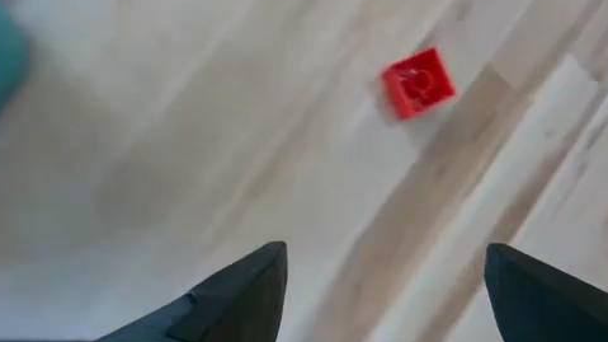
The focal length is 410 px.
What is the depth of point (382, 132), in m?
0.257
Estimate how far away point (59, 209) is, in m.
0.214
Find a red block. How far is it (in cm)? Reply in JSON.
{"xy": [418, 79], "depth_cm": 24.7}
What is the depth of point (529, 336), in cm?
8.6
